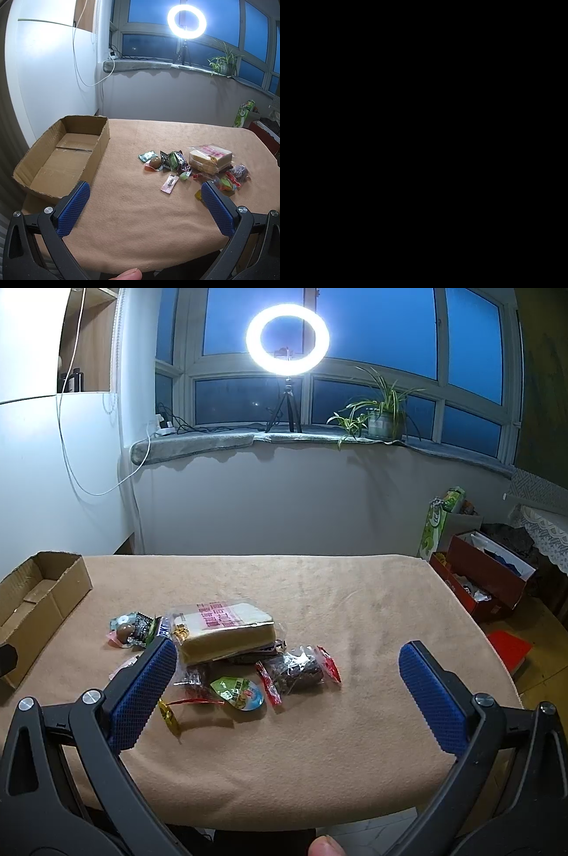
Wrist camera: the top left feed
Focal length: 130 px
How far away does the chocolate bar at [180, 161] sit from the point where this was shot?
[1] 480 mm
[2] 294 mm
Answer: [2] 294 mm
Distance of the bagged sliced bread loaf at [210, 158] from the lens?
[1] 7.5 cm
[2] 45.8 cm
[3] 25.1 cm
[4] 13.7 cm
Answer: [3] 25.1 cm
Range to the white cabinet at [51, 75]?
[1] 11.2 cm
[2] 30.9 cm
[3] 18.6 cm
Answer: [2] 30.9 cm
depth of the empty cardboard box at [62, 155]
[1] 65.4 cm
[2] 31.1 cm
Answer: [2] 31.1 cm
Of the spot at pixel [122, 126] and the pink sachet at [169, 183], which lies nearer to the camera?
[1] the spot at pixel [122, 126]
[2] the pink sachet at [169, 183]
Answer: [2] the pink sachet at [169, 183]
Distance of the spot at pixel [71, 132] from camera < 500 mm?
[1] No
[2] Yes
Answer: [2] Yes
